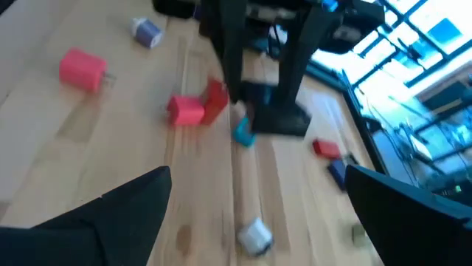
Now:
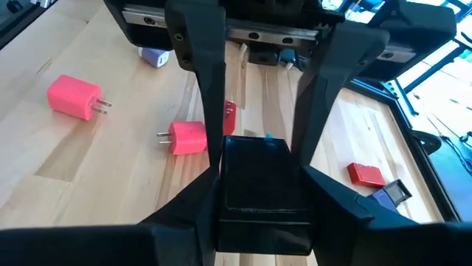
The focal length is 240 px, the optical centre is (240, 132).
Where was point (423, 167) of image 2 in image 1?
[368, 146]
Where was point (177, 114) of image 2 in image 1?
[172, 91]
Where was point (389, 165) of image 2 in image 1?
[344, 142]
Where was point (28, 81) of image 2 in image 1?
[31, 52]
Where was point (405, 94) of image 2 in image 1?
[353, 90]
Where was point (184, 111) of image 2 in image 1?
[178, 90]
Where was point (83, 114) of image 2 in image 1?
[93, 85]
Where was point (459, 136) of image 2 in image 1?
[393, 127]
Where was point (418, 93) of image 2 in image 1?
[363, 89]
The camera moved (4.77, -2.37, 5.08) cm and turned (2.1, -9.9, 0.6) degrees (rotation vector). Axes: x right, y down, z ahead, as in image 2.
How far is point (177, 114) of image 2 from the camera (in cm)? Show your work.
Same point in image 1: (172, 91)
Lens distortion: small
Corrected for the turn = (172, 91) rotated by (-2.1, 9.9, -0.6) degrees = (215, 102)
Disparity in x = 215 - 177 = 38 px
Pixels from centre = 215 - 240 = -25 px
Depth = (focal length * move right - pixels from centre * move ahead) / disparity = (240 * 4.77 - (-25) * 5.08) / 38 = (1144.8 - (-127)) / 38 = 1271.8 / 38 = 33.5 cm
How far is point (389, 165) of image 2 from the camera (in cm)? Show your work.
Same point in image 1: (344, 142)
Lens distortion: small
Corrected for the turn = (344, 142) rotated by (-2.1, 9.9, -0.6) degrees = (398, 151)
Disparity in y = 151 - 165 = -14 px
Pixels from centre = 151 - 132 = 19 px
Depth = (focal length * move down - pixels from centre * move ahead) / disparity = (240 * (-2.37) - 19 * 5.08) / (-14) = (-568.8 - 96.52) / (-14) = -665.32 / (-14) = 47.5 cm
